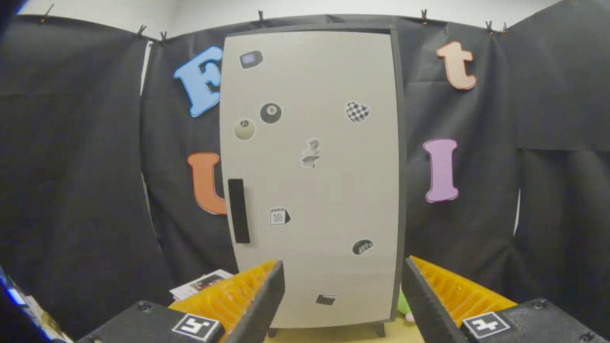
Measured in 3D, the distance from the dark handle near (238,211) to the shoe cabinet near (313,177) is 18.6 cm.
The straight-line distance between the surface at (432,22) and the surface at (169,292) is 210.7 cm.
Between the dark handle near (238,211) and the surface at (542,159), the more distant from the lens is the surface at (542,159).
